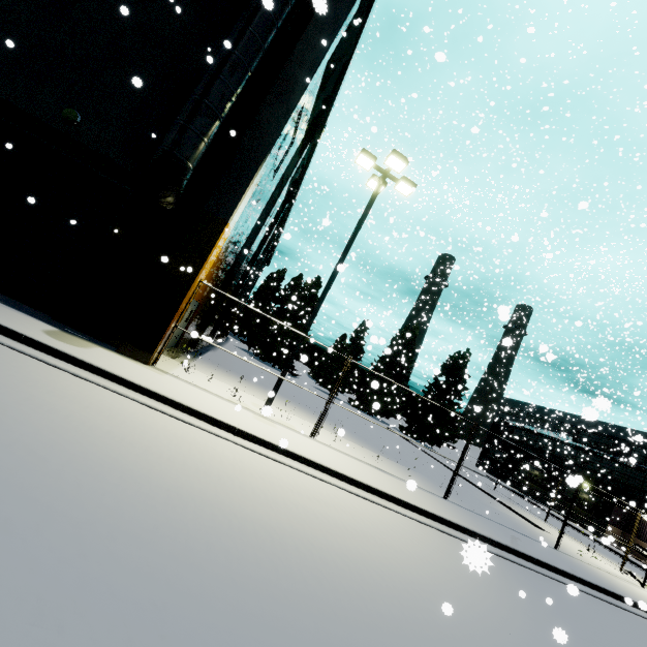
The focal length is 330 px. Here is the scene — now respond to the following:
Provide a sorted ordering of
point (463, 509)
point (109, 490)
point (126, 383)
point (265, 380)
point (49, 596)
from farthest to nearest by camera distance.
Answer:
point (265, 380), point (463, 509), point (126, 383), point (109, 490), point (49, 596)

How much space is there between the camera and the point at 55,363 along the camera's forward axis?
6.92 meters

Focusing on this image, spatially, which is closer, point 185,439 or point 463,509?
point 185,439

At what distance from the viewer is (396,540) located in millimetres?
6821

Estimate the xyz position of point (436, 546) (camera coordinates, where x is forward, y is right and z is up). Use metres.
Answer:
(7.66, 2.63, -5.19)

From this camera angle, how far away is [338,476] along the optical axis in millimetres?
8686

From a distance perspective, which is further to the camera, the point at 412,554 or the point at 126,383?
the point at 126,383

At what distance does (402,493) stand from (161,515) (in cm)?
773

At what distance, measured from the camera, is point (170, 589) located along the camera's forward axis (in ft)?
9.92

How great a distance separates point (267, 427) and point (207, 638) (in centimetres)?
688

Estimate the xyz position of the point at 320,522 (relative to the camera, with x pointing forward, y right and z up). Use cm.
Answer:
(590, -5, -356)

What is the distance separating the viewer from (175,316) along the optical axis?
9.96 meters

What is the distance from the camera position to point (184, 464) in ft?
18.1

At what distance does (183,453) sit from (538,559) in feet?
36.8

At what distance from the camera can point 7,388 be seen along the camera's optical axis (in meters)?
5.14

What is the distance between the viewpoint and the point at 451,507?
36.6 feet

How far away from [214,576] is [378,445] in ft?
53.8

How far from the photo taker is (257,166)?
34.9ft

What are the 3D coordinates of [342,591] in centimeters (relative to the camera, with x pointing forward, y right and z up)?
(425, 25, -346)

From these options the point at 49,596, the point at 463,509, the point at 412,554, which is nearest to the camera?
the point at 49,596

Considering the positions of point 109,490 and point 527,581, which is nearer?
point 109,490

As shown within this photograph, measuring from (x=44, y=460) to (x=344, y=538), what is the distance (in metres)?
4.61

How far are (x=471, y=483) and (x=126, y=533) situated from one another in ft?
80.7
